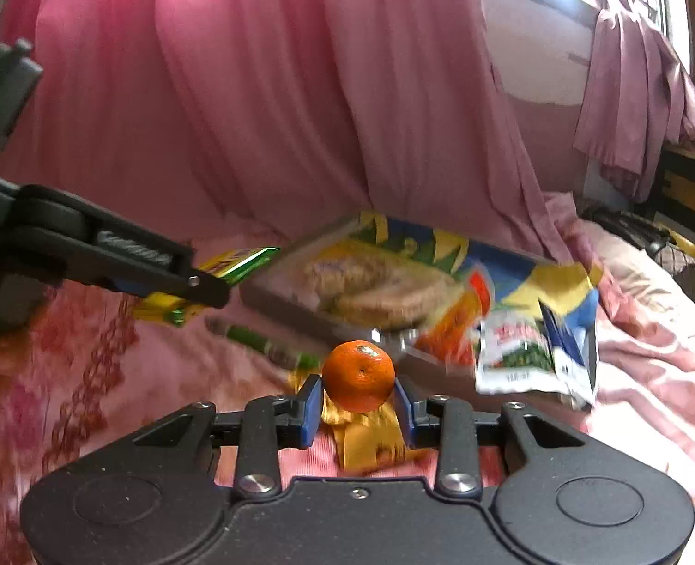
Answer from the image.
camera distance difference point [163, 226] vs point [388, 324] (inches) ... 9
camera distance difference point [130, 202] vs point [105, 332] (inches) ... 9
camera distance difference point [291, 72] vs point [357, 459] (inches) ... 11
